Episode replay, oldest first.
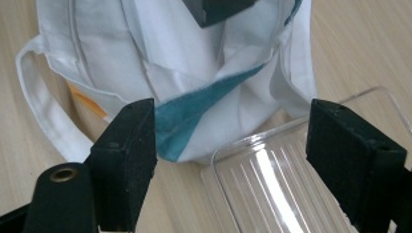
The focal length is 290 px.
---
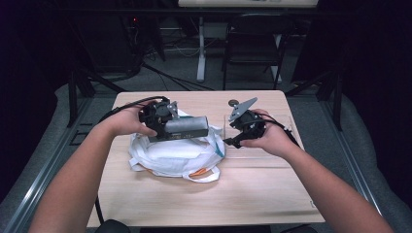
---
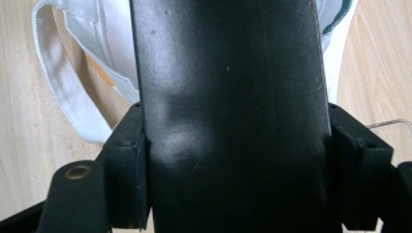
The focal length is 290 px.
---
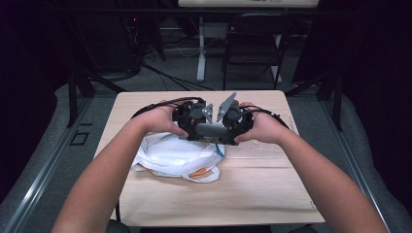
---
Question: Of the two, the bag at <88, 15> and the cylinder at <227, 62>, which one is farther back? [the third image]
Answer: bag

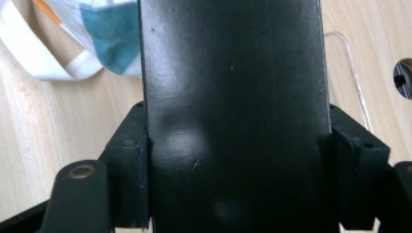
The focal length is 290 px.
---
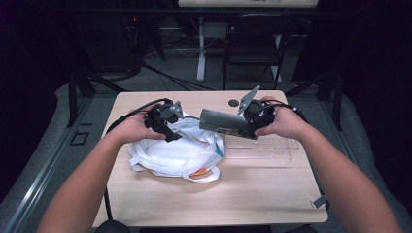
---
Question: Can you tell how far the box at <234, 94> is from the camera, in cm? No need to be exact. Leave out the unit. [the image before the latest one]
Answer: 8

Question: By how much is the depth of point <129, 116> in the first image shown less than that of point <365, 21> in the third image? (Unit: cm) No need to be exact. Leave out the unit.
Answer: 22

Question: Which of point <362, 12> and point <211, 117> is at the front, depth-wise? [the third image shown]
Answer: point <211, 117>

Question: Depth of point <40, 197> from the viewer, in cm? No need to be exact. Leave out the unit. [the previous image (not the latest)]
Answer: 24

